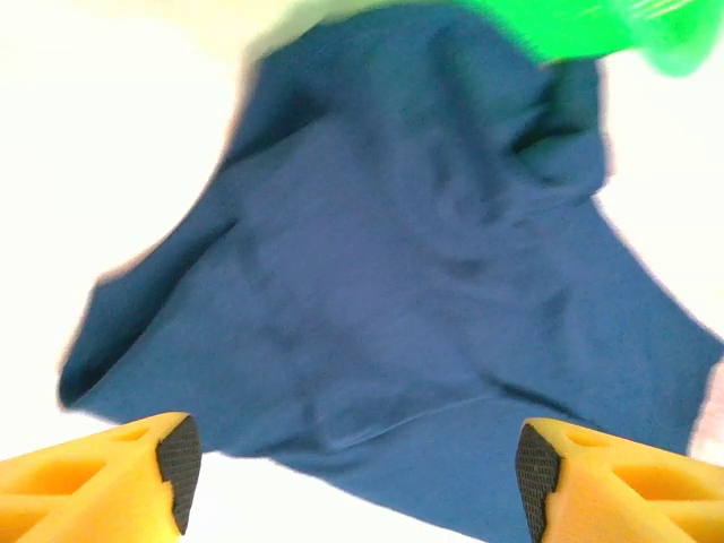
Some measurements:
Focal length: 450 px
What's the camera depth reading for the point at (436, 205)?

0.281 m.

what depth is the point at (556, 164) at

0.295 m.

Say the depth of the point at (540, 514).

0.084 m.

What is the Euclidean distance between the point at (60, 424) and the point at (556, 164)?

0.312 m.

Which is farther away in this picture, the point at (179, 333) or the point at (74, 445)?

The point at (179, 333).

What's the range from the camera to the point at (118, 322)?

0.190 m.

